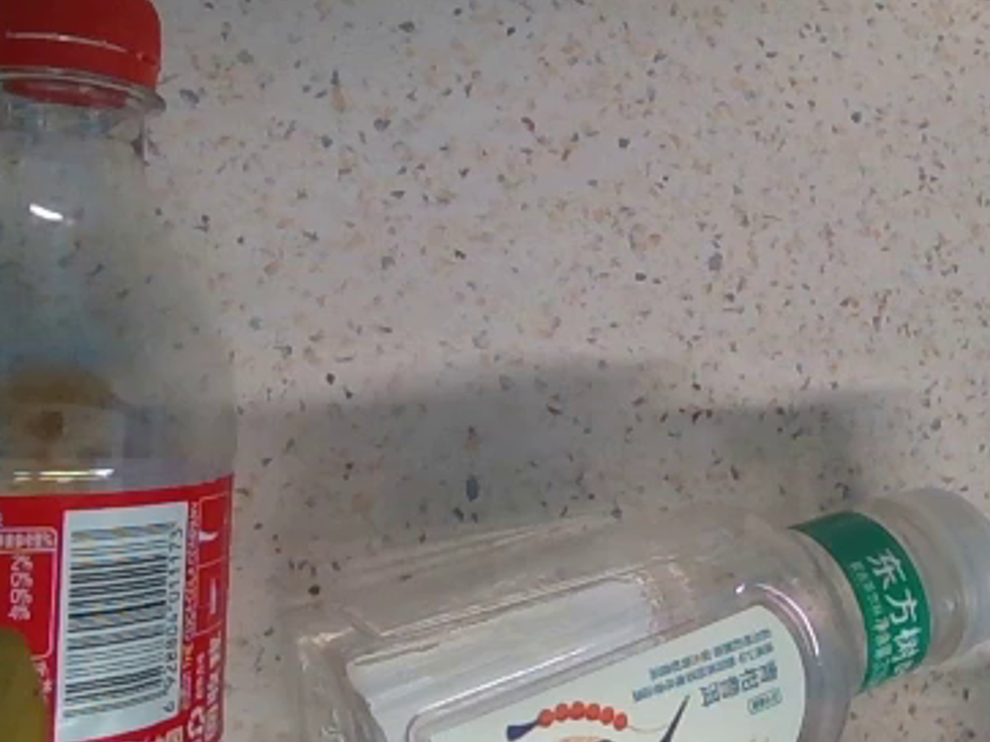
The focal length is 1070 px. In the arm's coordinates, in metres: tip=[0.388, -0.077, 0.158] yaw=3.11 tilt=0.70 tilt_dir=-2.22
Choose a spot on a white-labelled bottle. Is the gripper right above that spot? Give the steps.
White-labelled bottle: at (538, 707)
Where the gripper would land: (264, 518)
Gap right in the image ~ 0.037 m
Gap up in the image ~ -0.028 m
Image right, in the arm's axes = (cos(yaw), sin(yaw)) = (cos(3.11), sin(3.11)) = (-1.000, 0.032)
Image up, in the arm's axes = (-sin(yaw), cos(yaw)) = (-0.032, -1.000)
Move = gap right * image right + gap up * image up = 0.037 * (-1.000, 0.032) + (-0.028) * (-0.032, -1.000) = (-0.036, 0.029) m
Goal = tip + move = (0.388, -0.077) + (-0.036, 0.029) = (0.352, -0.048) m
Distance to move = sqrt((-0.036)**2 + 0.029**2) = 0.046 m
Lined up (within 0.02 m)? 0.046 >= 0.02, so no
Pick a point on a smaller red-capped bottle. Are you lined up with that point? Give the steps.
Smaller red-capped bottle: at (31, 462)
Where the gripper would land: (264, 518)
Gap right in the image ~ -0.045 m
Gap up in the image ~ 0.016 m
Image right, in the arm's axes = (cos(yaw), sin(yaw)) = (cos(3.11), sin(3.11)) = (-1.000, 0.032)
Image up, in the arm's axes = (-sin(yaw), cos(yaw)) = (-0.032, -1.000)
Move = gap right * image right + gap up * image up = -0.045 * (-1.000, 0.032) + 0.016 * (-0.032, -1.000) = (0.044, -0.017) m
Goal = tip + move = (0.388, -0.077) + (0.044, -0.017) = (0.432, -0.094) m
Distance to move = sqrt(0.044**2 + (-0.017)**2) = 0.047 m
Lined up (within 0.02 m)? 0.047 >= 0.02, so no
